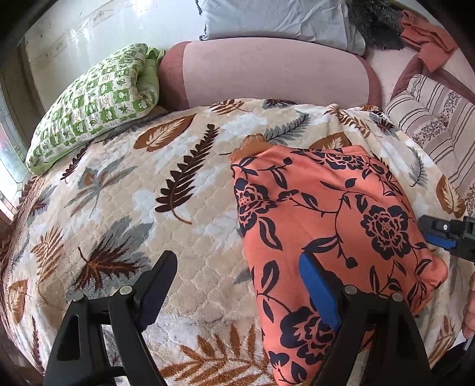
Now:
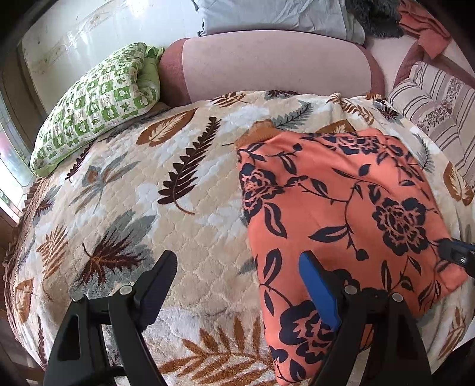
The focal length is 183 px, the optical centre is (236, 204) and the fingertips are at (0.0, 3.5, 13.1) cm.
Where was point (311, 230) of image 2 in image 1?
[304, 242]
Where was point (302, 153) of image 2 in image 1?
[293, 167]
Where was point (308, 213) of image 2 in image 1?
[301, 226]
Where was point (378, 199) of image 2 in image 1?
[365, 208]
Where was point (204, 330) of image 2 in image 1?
[202, 337]
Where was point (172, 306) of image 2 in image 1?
[170, 313]
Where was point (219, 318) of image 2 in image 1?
[216, 325]
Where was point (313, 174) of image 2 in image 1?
[304, 188]
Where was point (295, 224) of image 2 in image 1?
[289, 237]
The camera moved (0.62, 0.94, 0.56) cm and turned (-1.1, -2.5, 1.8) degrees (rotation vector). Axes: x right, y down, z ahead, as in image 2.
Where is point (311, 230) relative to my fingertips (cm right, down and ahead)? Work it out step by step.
Match in image 1: (304, 242)
Lens distortion: small
With the camera's turn undone = (304, 242) rotated by (1.1, 2.5, -1.8) degrees = (314, 237)
Disparity in y = 237 - 230 = 7 px, too small to triangulate
Depth by eye: about 13.5 cm
Right of the camera: about 5.9 cm
Down from the camera: about 2.1 cm
From the fingertips = (right, down, depth) - fingertips = (5.9, 2.1, 13.5) - (0.0, 3.5, 13.1) = (5.9, -1.4, 0.4) cm
Between the fingers? no
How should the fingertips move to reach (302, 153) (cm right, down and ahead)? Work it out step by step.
Match in image 1: (293, 167)
Lens distortion: small
With the camera's turn undone = (293, 167) rotated by (1.1, 2.5, -1.8) degrees = (301, 161)
Disparity in y = 161 - 153 = 8 px, too small to triangulate
Depth by eye: about 19.5 cm
Right of the camera: about 7.6 cm
Down from the camera: about -5.8 cm
From the fingertips = (right, down, depth) - fingertips = (7.6, -5.8, 19.5) - (0.0, 3.5, 13.1) = (7.6, -9.3, 6.4) cm
Between the fingers? no
